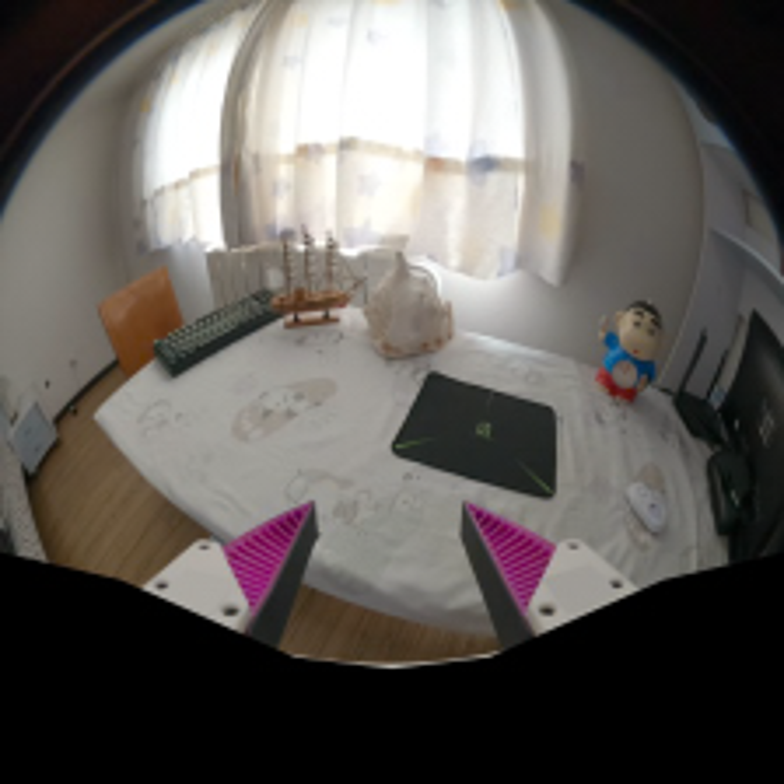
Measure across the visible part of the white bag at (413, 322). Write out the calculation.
Actual size ≈ 18.6 cm
Opposite edges: (378, 287), (440, 349)
Apparent size = sqrt((440 - 378)^2 + (349 - 287)^2) = 88 px
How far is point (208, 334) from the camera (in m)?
0.583
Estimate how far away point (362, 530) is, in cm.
33.8
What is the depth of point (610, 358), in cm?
53.5
